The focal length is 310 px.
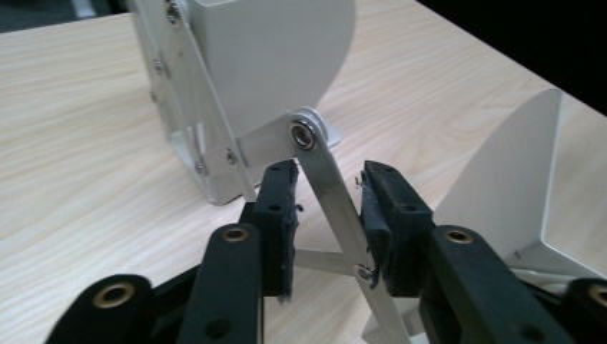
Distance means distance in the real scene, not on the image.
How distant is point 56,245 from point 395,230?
8.86 inches

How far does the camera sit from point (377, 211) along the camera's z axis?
0.089 metres

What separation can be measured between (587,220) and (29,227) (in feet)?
1.477

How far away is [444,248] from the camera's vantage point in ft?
0.214

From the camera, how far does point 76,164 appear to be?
9.44 inches

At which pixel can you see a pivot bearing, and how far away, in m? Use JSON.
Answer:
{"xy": [305, 136], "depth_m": 0.086}

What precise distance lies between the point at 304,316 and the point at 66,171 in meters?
0.206

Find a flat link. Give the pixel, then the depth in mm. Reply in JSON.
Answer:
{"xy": [337, 211], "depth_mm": 92}

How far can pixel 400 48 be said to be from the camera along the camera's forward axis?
1.380 feet

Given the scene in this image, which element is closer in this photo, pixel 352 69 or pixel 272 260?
pixel 272 260

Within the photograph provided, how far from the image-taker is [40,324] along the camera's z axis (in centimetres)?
17.5

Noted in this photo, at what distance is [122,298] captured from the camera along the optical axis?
2.26 inches

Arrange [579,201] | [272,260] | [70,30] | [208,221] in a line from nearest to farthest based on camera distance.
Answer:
[272,260], [208,221], [579,201], [70,30]

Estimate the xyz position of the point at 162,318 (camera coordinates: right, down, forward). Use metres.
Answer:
(-0.029, 0.030, 0.063)

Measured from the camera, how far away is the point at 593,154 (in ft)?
1.123

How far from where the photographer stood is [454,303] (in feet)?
0.188

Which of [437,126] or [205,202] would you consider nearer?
[205,202]

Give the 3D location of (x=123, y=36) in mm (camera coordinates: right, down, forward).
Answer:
(-202, -152, 347)

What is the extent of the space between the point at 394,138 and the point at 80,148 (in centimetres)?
27.8
